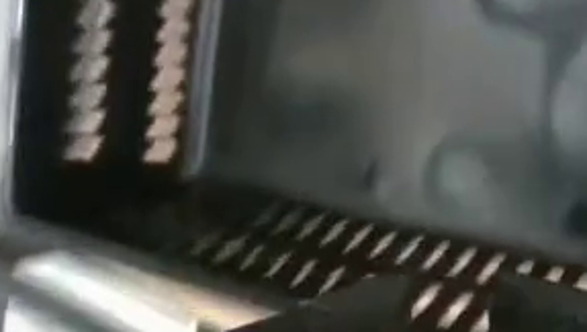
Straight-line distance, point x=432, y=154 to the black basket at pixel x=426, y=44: 55 mm.
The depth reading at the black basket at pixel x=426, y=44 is 325 mm.
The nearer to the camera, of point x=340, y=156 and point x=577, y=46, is point x=577, y=46.
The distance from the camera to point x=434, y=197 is 318 mm.
